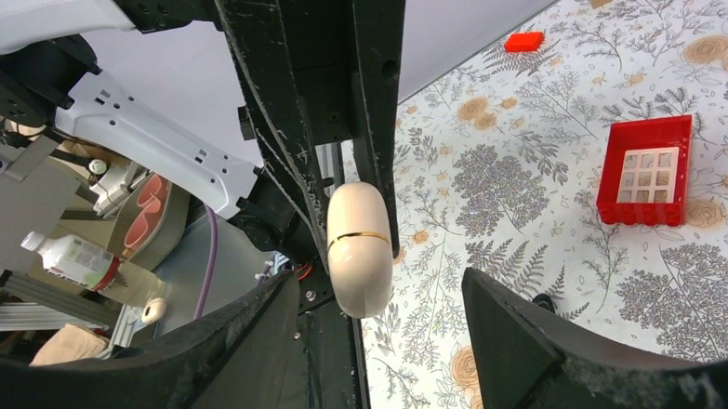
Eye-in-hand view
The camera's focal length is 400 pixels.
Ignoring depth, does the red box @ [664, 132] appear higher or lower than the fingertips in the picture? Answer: Higher
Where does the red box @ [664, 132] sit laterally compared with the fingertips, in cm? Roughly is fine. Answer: Right 26 centimetres
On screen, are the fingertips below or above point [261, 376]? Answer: Above
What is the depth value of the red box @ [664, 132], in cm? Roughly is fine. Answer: 37 centimetres
